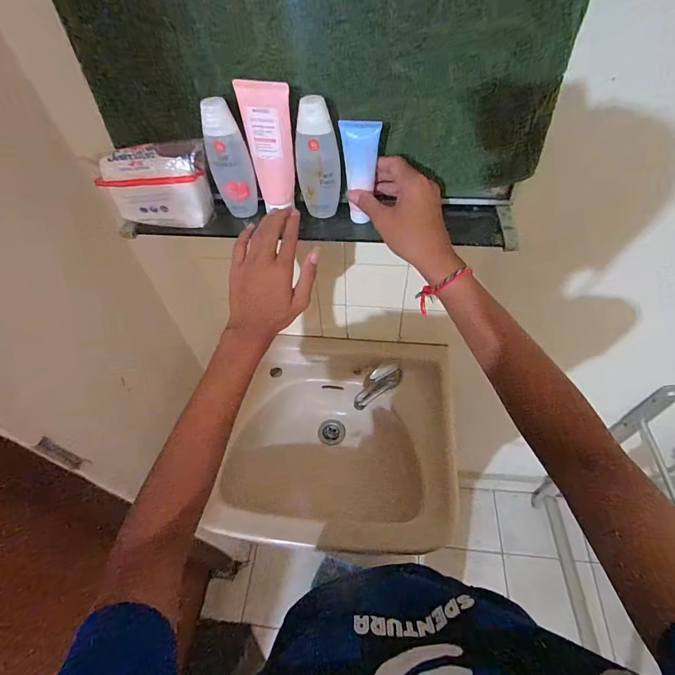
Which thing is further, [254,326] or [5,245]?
[5,245]

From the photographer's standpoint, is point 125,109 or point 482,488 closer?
point 125,109

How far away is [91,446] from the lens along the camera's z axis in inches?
23.59

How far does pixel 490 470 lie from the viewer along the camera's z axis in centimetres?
143.6

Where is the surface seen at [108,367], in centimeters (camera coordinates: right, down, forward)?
(-39.1, 5.1, 64.3)

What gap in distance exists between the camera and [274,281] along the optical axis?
1.438ft

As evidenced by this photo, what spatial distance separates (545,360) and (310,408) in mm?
580

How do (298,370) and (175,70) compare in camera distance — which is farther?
(298,370)

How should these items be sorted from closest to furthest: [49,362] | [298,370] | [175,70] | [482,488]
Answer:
1. [175,70]
2. [49,362]
3. [298,370]
4. [482,488]

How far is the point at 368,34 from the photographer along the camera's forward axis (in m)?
0.377

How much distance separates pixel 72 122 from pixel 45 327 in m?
0.297

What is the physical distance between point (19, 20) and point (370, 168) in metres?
0.457

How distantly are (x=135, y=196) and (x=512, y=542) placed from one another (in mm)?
1546

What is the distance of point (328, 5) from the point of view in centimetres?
36.4

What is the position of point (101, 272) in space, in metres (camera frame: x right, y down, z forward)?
(-0.394, -0.108, 0.627)

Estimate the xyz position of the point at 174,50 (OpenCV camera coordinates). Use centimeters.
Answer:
(-17.5, -30.7, 40.4)

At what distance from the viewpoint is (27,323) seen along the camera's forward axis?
50.9 cm

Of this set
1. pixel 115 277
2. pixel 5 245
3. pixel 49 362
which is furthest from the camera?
pixel 115 277

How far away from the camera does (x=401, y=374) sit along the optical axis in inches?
31.32

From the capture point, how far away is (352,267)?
0.654m

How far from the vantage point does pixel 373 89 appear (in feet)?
1.336

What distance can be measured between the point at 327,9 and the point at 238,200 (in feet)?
0.703

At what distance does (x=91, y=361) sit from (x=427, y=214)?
0.564m
